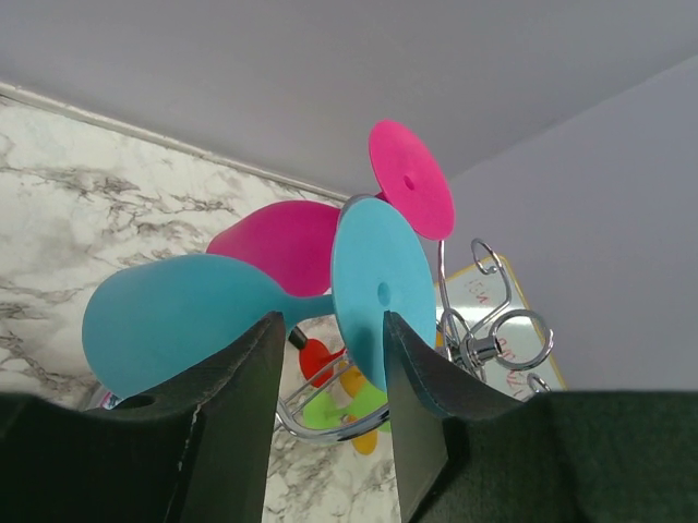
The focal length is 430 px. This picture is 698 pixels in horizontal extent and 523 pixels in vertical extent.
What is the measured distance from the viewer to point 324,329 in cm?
68.6

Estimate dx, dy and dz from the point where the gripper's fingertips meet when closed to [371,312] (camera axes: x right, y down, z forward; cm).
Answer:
(1.4, -0.2, 0.7)

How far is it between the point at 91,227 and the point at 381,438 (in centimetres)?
52.5

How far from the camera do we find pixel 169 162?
1.817 ft

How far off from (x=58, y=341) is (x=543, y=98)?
79.5 cm

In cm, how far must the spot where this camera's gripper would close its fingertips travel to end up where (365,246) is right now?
3.0

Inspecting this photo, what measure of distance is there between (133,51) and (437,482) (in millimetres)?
492

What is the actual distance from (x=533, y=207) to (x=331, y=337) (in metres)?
0.55

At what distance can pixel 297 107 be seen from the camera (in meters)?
0.58

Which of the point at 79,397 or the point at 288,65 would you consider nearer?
the point at 79,397

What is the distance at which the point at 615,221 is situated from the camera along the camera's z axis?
84.0cm

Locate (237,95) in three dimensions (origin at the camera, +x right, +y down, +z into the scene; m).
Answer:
(-0.142, -0.212, 0.524)

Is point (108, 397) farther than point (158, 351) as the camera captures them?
Yes

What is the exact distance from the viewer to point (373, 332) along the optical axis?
154 mm

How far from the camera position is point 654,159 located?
805 mm

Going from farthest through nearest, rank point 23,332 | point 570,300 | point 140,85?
point 570,300
point 140,85
point 23,332

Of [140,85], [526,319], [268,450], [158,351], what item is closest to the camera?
[268,450]

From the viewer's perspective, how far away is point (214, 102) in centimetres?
52.7

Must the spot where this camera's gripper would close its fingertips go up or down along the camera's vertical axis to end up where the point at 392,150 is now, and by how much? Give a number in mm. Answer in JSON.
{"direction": "up", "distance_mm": 84}

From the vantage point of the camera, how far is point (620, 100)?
835 millimetres

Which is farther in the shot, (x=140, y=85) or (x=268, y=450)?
(x=140, y=85)

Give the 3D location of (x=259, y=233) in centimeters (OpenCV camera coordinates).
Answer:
(-6.2, -2.2, 28.2)

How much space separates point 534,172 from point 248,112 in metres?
0.65

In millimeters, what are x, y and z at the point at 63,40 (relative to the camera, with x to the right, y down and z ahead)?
(-268, -210, 392)

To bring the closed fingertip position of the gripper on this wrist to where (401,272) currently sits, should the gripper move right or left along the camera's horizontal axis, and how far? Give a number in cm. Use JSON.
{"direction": "right", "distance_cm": 2.7}

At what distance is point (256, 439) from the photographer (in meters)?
0.10

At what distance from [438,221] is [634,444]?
220 mm
